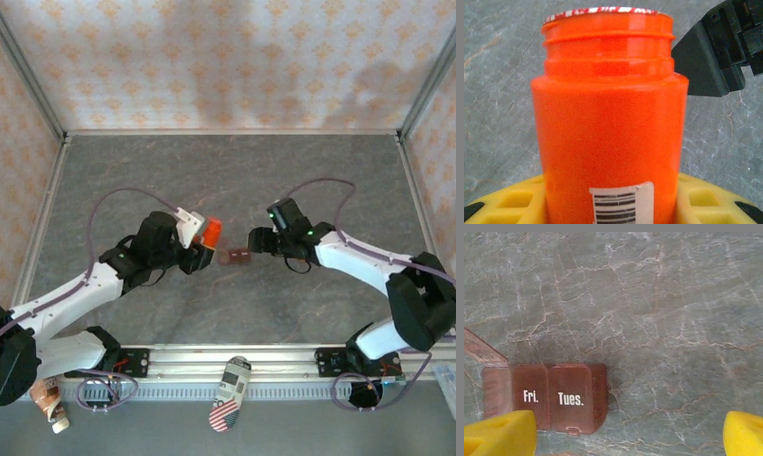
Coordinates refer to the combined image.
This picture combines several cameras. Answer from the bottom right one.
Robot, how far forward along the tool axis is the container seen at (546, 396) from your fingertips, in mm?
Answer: I'd say 51 millimetres.
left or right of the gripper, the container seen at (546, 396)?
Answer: That's left.
